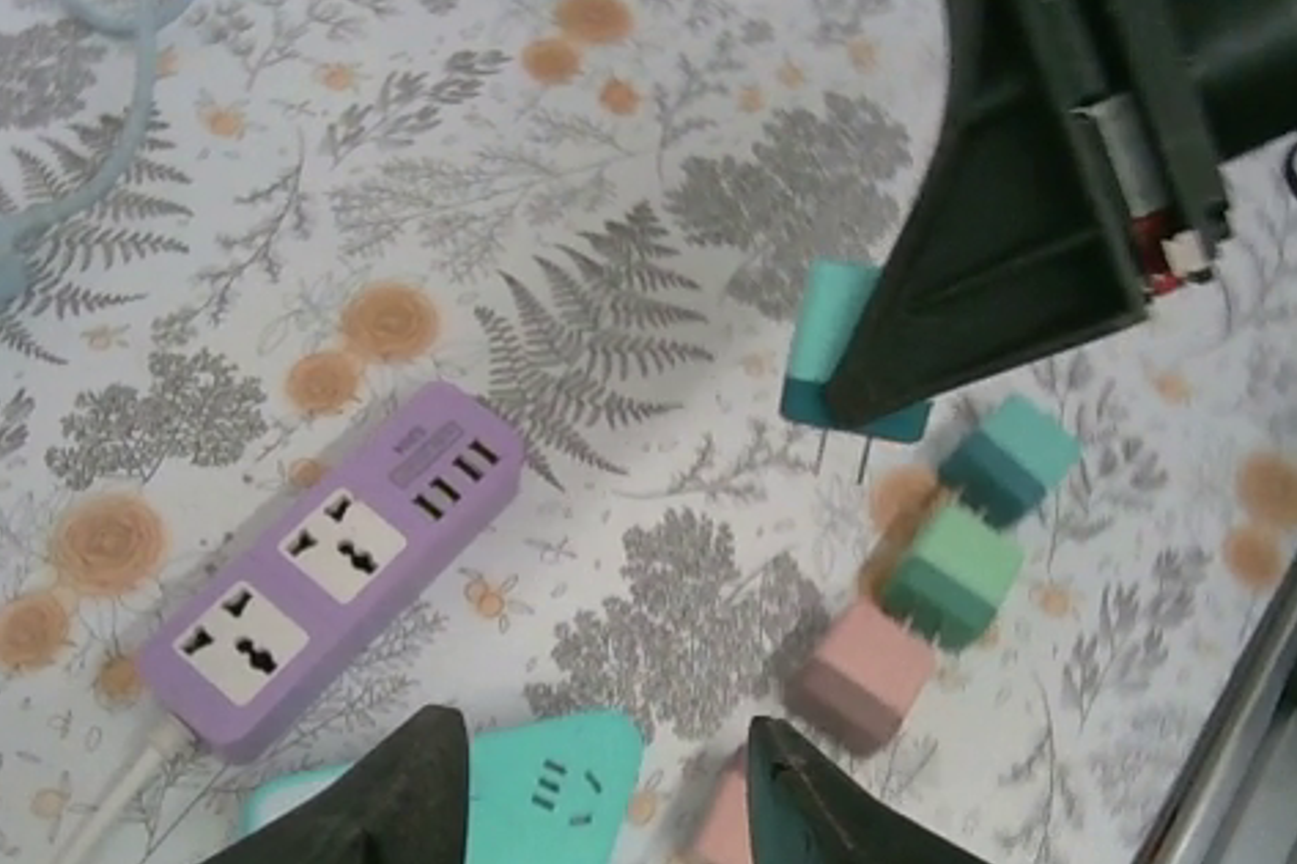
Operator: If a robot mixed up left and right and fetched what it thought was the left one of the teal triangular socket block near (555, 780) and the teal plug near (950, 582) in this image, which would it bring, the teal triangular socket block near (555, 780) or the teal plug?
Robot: the teal plug
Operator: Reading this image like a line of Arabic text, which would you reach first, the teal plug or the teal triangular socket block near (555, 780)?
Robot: the teal plug
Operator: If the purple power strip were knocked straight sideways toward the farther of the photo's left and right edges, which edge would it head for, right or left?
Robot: right
